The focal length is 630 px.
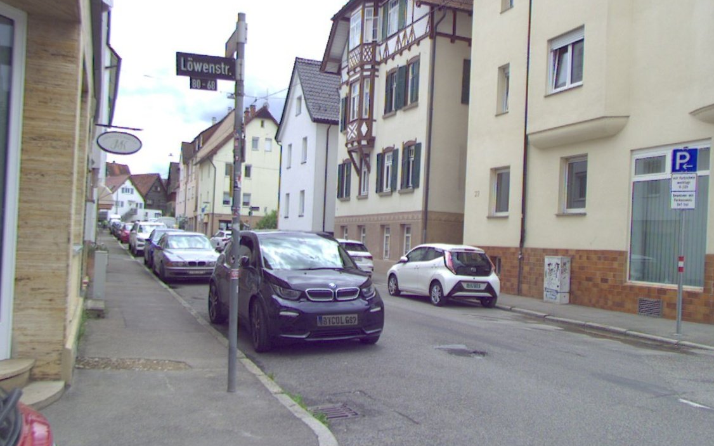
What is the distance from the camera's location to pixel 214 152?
65675mm

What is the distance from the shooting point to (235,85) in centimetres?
572

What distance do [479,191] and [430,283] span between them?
18.2ft

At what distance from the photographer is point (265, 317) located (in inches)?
317

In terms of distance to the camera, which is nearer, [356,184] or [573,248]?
[573,248]

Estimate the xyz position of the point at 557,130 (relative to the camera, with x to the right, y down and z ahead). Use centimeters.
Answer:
(509, -227, 1622)

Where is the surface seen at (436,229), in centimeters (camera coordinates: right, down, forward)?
(295, 23, 2356)

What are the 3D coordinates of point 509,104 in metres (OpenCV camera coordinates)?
(4.51, -3.38, 18.90)

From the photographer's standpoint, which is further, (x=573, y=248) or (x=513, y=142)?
(x=513, y=142)

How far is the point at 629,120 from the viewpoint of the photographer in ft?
47.6

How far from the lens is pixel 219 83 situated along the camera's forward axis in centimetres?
555

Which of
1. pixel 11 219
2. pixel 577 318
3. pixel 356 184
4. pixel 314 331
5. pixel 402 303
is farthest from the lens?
pixel 356 184

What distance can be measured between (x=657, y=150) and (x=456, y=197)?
34.2 ft

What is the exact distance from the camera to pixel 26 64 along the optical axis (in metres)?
5.35

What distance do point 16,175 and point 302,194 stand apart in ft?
103

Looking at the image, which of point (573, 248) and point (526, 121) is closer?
point (573, 248)

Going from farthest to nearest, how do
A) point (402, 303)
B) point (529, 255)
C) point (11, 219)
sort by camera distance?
point (529, 255)
point (402, 303)
point (11, 219)

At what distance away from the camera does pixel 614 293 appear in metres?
14.6

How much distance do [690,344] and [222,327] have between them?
7666 millimetres

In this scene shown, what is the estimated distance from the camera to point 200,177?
7265cm

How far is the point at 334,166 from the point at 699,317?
24289mm

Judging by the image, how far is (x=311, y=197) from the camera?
34.8 metres

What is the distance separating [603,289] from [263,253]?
9.38 meters
